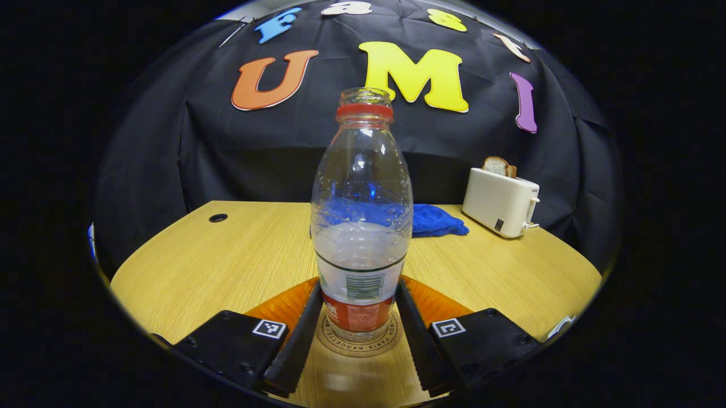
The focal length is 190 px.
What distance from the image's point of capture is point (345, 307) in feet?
0.34

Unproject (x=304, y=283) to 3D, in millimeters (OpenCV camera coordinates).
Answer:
(-47, 69, 132)

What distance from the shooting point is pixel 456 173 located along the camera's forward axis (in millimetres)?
502

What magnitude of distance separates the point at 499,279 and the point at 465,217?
0.25 m

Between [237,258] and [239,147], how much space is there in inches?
15.92

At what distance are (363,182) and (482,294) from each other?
0.24 metres

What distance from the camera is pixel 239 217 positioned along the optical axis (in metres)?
0.37

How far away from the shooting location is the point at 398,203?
89mm

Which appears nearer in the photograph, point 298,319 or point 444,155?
point 298,319

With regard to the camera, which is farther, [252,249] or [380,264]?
[252,249]

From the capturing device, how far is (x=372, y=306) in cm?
10.4

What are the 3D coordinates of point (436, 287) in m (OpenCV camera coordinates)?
(0.100, 0.120, 0.208)

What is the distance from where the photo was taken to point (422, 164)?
18.72 inches

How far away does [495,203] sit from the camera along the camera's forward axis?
332 millimetres

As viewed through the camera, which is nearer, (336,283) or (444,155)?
(336,283)

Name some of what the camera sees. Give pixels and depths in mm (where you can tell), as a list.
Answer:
- clear water bottle (361,226)
- white toaster (500,204): 316 mm
- round coaster (357,349)

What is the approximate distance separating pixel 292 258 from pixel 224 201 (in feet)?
1.36

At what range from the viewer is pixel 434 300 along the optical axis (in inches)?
3.87
